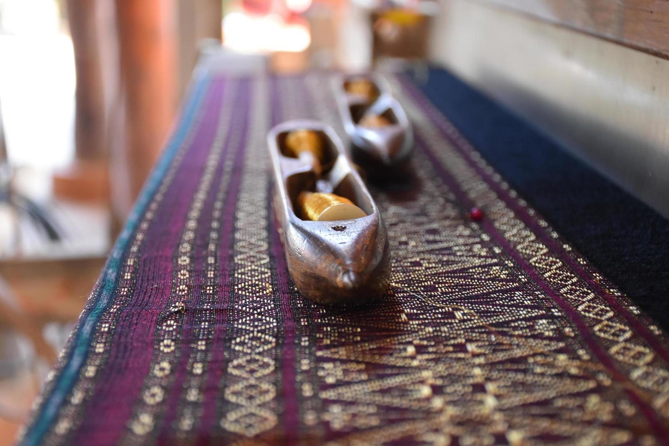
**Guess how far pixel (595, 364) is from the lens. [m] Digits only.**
0.386

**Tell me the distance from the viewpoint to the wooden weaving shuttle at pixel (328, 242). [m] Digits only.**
0.413

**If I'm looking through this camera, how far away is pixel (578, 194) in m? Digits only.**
0.546

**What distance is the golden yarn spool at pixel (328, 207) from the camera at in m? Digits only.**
0.442

